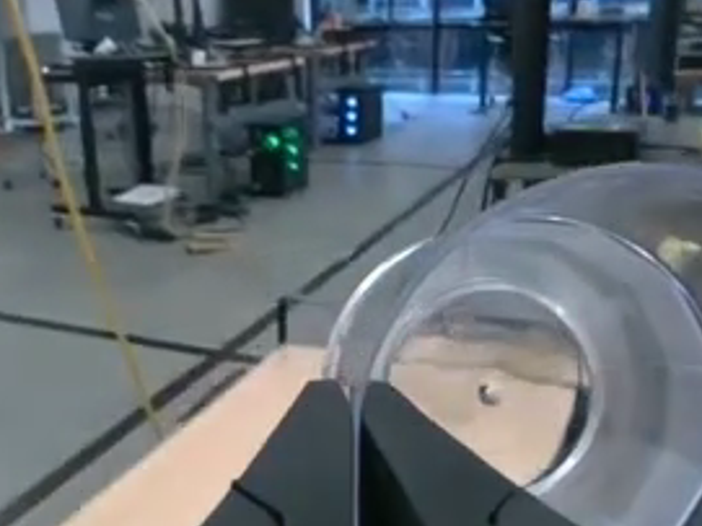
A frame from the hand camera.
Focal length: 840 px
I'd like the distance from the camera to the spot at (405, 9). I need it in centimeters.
621.1 cm.
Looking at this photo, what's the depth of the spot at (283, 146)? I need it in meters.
5.534 m.
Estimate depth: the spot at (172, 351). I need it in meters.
3.201 m.
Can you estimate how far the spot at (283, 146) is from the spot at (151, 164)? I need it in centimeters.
88.2 cm.
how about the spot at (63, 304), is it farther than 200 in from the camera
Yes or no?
No.
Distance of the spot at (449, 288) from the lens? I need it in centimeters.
15.0 cm.
